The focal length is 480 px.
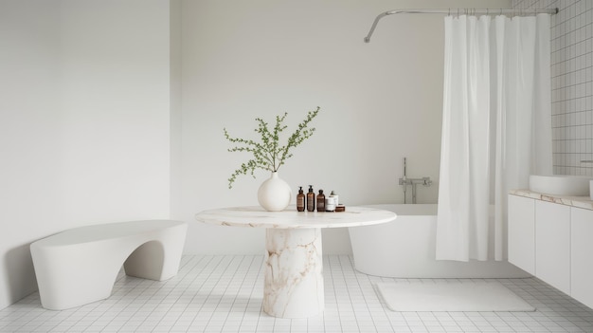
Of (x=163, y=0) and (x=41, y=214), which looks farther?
(x=163, y=0)

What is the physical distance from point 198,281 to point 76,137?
143cm

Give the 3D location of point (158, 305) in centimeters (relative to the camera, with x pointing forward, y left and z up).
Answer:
(298, 86, -86)

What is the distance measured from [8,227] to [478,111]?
3.16 meters

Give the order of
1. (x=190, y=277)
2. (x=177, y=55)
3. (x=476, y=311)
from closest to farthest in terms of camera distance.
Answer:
(x=476, y=311) < (x=190, y=277) < (x=177, y=55)

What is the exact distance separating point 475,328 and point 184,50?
338 centimetres

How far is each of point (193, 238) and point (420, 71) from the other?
263cm

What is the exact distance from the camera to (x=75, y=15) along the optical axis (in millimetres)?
3699

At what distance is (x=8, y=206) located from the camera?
2957 mm

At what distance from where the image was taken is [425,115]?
4.49 metres

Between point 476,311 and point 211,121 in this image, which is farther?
point 211,121

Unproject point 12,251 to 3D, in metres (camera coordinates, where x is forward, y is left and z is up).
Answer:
(3.00, 1.77, -0.53)

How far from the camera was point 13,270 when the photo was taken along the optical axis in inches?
119

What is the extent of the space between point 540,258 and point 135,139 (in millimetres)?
3000

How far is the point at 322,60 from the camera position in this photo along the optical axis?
14.8 feet

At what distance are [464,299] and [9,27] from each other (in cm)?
332

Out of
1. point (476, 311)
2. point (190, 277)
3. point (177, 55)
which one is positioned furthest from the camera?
point (177, 55)

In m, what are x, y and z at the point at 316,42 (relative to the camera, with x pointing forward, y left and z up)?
(4.49, -0.19, 1.16)

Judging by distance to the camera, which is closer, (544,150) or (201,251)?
(544,150)

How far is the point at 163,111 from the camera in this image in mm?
3934

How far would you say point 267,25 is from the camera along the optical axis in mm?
4484

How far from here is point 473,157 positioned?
3.37 m

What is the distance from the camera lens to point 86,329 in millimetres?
2561
